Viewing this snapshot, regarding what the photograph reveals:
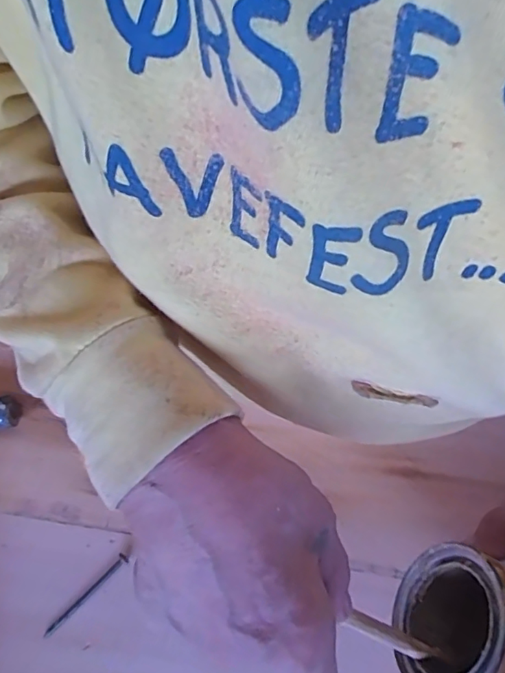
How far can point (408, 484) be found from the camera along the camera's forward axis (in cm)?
39.4

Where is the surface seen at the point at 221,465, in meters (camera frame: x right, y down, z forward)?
(-0.012, 0.052, 0.211)

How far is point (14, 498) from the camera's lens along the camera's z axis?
0.387 metres

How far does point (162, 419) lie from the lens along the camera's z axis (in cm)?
21.0

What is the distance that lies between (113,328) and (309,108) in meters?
0.129

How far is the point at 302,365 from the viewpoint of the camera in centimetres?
23.8

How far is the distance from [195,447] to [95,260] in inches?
3.74

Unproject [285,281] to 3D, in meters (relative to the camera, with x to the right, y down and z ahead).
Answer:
(0.011, -0.019, 0.184)

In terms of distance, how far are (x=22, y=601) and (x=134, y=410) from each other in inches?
9.57

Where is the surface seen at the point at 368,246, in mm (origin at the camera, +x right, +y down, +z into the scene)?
(34, -27, 155)

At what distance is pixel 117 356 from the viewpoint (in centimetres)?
21.7

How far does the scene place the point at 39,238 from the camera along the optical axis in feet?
0.743

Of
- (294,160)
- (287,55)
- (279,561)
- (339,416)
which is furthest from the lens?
(339,416)

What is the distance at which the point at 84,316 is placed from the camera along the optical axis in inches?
8.65

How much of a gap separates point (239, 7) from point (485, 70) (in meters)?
0.053

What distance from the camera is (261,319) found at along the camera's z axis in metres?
0.225

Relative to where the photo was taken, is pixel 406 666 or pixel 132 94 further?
pixel 406 666

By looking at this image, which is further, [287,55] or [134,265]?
[134,265]

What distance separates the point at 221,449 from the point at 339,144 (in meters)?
0.131

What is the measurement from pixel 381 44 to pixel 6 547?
1.292 feet

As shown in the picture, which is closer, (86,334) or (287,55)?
(287,55)

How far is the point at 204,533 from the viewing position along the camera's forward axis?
21.0cm

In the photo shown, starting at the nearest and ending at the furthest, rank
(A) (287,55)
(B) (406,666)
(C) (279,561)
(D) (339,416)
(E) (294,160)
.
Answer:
(A) (287,55) < (E) (294,160) < (C) (279,561) < (D) (339,416) < (B) (406,666)
